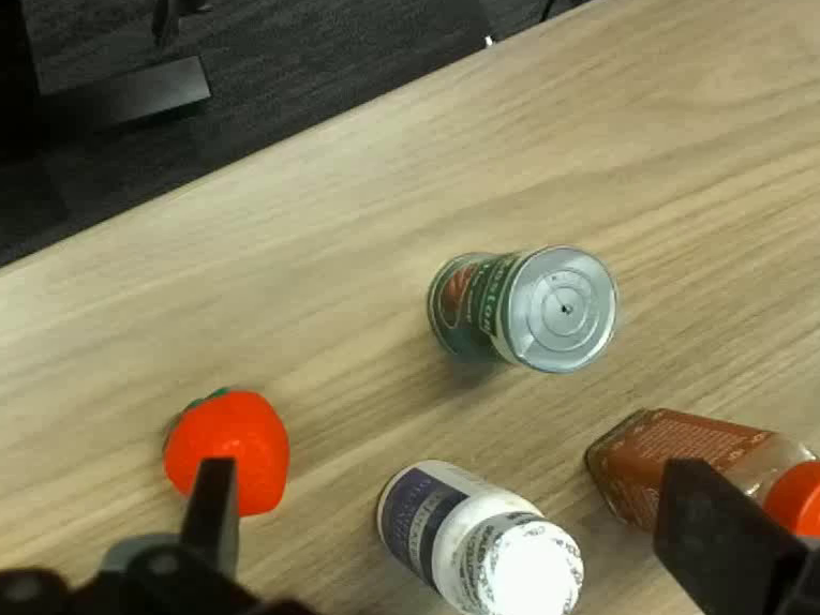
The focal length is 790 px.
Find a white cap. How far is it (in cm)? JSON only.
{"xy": [530, 579], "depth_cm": 25.7}
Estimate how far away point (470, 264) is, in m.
0.316
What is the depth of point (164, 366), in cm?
30.1
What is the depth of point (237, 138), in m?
1.333
